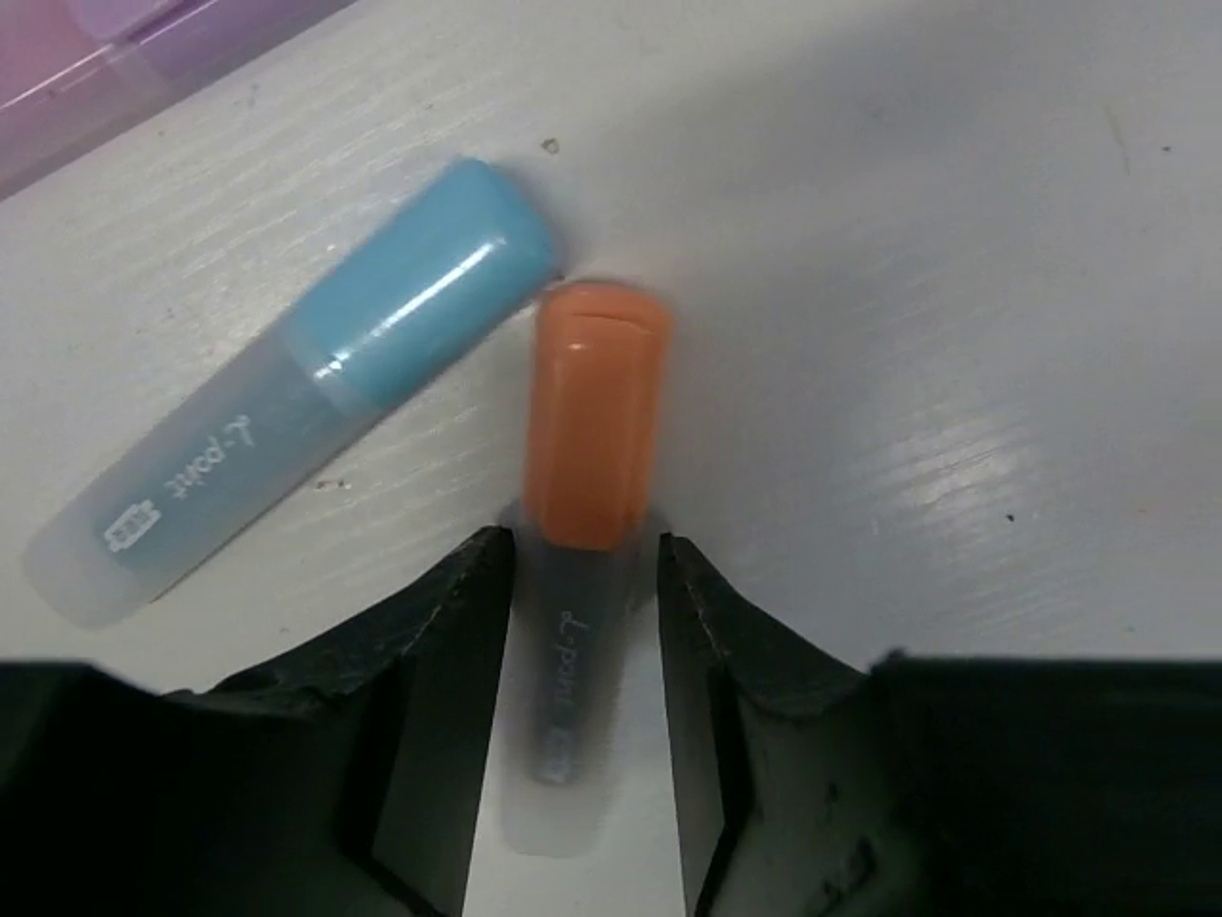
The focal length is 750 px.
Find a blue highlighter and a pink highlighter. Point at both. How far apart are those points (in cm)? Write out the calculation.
Blue highlighter: at (464, 253), depth ≈ 12.4 cm
Pink highlighter: at (90, 67), depth ≈ 11.8 cm
Gap across the image ≈ 6.5 cm
Depth gap = 12.4 - 11.8 = 0.6 cm
Distance = sqrt(gap across the image^2 + depth gap^2) = sqrt(6.5^2 + 0.6^2) = 6.5 cm
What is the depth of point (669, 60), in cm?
12.8
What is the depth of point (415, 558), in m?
0.151
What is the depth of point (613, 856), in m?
0.171
